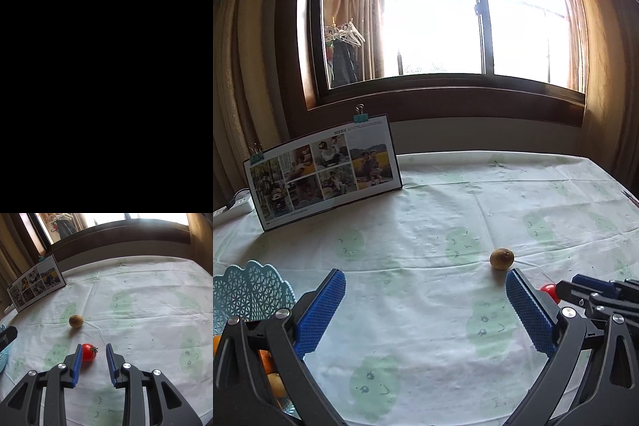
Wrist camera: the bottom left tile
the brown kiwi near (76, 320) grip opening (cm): 3
